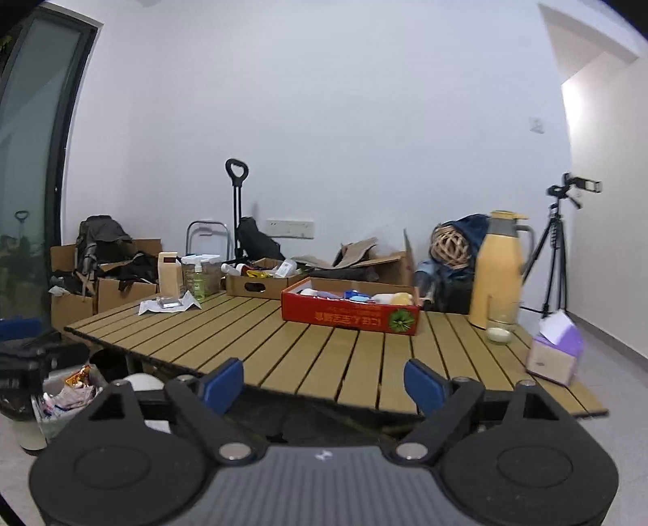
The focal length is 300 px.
true distance the yellow thermos at (x=496, y=269) to the purple tissue box at (x=555, y=352) - 0.308 m
proximity winner the purple tissue box at (x=555, y=352) vs the yellow thermos at (x=496, y=269) - the purple tissue box
pixel (x=451, y=195) range from camera - 1.307 m
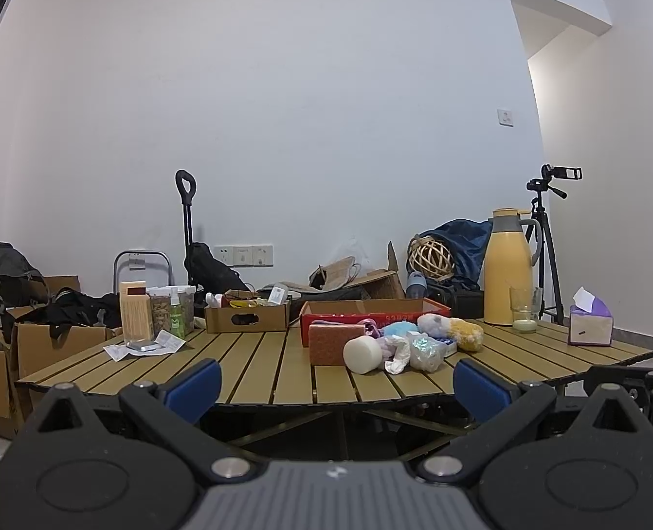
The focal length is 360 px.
true distance pixel (x=626, y=244) to pixel (x=260, y=215) - 2.386 m
proximity winner pixel (x=513, y=373) vs pixel (x=295, y=347) - pixel (x=513, y=373)
pixel (x=626, y=244) range from camera - 1.876 m
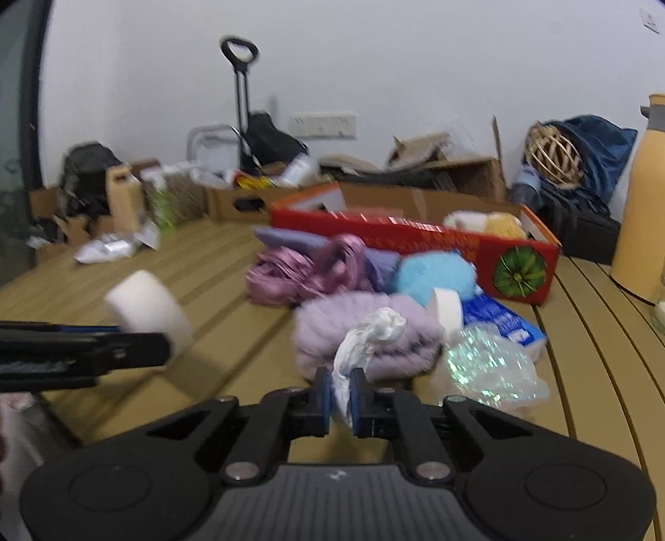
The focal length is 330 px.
true distance the red cardboard box at (x=435, y=241) to the iridescent plastic bag at (x=492, y=368) - 0.195 m
proximity winner the red cardboard box at (x=435, y=241) vs pixel (x=417, y=360) - pixel (x=417, y=360)
the crumpled white cloth at (x=365, y=342) range from camera - 0.149 m
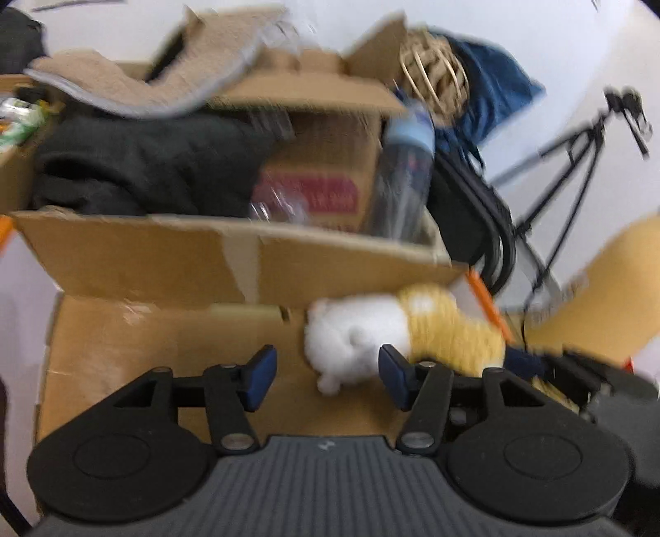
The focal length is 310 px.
true distance pixel (x=121, y=327) to the open cardboard box at (x=136, y=256) - 0.050 m
proximity winner pixel (x=510, y=203) vs pixel (x=123, y=239) - pixel (x=123, y=239)
the open cardboard box at (x=136, y=256) range from camera - 0.148 m
